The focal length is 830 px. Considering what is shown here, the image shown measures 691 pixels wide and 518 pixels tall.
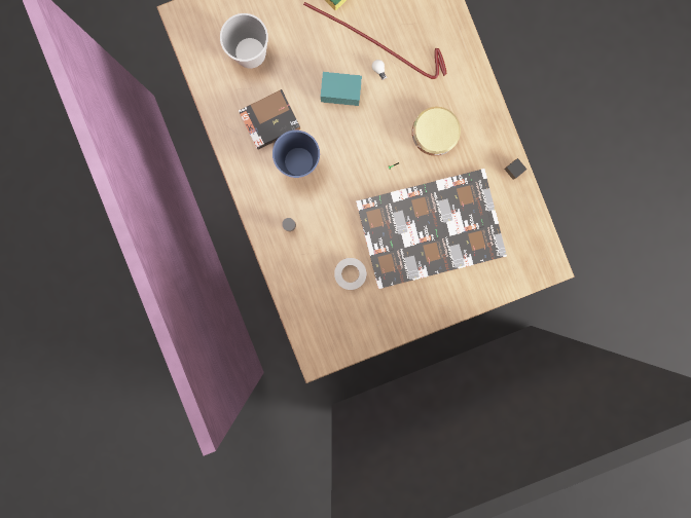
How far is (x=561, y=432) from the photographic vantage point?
1159 mm

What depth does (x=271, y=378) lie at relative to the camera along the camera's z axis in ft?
6.924

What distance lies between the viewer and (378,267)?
1.501 meters

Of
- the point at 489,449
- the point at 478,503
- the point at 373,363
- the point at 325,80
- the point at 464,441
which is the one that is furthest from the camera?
the point at 373,363

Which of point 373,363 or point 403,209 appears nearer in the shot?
point 403,209

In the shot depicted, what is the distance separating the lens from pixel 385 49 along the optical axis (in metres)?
1.509

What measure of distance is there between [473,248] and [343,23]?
1.548ft

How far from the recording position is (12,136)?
2.102m

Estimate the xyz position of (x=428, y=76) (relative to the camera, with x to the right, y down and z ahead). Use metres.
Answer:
(0.151, -0.332, 1.509)

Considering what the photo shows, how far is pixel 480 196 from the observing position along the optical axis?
4.934ft

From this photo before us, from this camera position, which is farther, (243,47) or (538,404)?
(243,47)

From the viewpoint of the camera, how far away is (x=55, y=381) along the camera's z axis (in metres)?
2.102

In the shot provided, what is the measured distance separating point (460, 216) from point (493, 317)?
0.678 meters

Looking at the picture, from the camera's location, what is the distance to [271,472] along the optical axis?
2110 millimetres

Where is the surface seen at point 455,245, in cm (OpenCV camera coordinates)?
(19.8, -2.5, 150.3)

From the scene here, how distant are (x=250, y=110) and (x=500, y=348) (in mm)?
868

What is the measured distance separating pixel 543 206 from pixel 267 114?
52.7cm
